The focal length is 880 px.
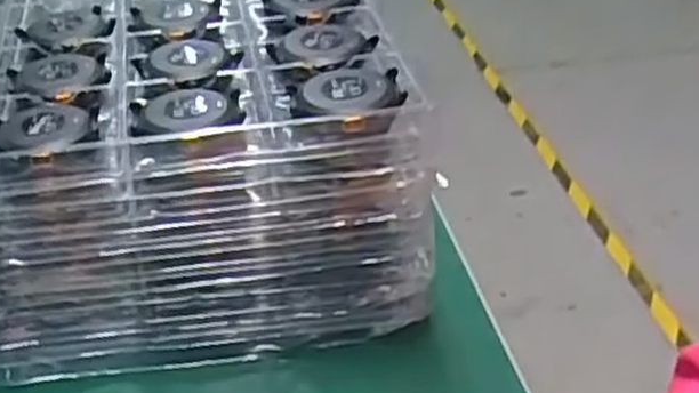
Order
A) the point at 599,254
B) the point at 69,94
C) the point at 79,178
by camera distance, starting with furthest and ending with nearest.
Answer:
the point at 599,254 → the point at 69,94 → the point at 79,178

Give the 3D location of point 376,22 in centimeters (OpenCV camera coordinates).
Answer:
(1.3, -9.6, 50.1)

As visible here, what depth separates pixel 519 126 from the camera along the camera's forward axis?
2016mm

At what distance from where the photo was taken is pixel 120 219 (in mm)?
415

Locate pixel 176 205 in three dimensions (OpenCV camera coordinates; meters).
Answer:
(-0.084, 0.004, 0.418)

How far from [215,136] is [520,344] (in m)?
1.22

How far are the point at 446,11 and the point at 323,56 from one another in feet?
6.21

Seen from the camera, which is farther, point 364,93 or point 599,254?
point 599,254

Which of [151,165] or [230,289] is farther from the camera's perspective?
[230,289]

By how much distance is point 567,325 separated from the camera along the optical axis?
158.4 cm

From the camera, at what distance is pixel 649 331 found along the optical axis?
158.0cm

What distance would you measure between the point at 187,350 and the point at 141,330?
0.03 metres

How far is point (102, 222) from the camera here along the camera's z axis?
413mm

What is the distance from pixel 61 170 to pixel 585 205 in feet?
4.98

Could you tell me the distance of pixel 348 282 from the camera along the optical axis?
0.47 m

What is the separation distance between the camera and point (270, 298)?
0.46 metres

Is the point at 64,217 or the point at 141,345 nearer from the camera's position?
the point at 64,217

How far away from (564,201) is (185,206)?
1477 millimetres

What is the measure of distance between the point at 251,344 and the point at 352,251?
7.7 cm

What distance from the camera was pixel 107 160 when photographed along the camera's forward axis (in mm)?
398

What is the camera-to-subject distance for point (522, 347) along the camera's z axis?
153.1 cm

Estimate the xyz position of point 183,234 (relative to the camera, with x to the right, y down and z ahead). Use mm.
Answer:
(-82, 19, 428)

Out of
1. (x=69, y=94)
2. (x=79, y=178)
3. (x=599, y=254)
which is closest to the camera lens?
(x=79, y=178)
